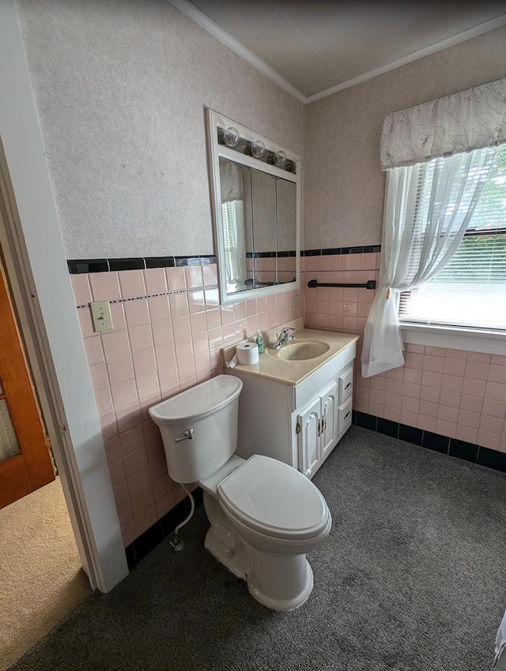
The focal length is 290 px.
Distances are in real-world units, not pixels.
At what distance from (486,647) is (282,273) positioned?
2011mm

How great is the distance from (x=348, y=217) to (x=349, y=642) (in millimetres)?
2225

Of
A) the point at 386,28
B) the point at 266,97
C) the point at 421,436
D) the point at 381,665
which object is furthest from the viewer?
the point at 421,436

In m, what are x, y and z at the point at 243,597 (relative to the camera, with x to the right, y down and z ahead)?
(-0.04, 1.12, 1.22)

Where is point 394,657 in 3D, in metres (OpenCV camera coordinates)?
(0.50, 1.14, 1.02)

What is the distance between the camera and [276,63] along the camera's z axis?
1.65 m

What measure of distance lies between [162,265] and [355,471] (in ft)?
5.69

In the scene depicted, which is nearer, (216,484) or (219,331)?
(216,484)

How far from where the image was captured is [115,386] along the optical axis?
1195mm

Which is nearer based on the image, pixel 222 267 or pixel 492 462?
pixel 222 267

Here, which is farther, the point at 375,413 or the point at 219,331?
the point at 375,413

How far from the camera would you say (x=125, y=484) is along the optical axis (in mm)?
1290

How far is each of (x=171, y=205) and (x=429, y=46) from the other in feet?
5.46

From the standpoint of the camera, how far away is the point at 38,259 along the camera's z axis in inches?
36.7

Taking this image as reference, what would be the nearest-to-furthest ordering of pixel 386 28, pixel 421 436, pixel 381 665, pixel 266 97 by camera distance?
pixel 381 665, pixel 386 28, pixel 266 97, pixel 421 436

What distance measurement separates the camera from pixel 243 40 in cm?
146

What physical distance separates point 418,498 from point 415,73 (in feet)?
8.06

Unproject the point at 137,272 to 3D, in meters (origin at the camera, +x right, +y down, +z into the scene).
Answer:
(-0.48, -0.26, 1.20)

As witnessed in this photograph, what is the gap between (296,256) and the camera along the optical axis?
2.24 m

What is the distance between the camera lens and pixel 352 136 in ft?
6.29

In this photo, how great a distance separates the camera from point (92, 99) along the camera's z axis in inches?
39.9

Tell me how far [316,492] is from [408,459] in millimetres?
1141

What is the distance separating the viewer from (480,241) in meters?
1.67
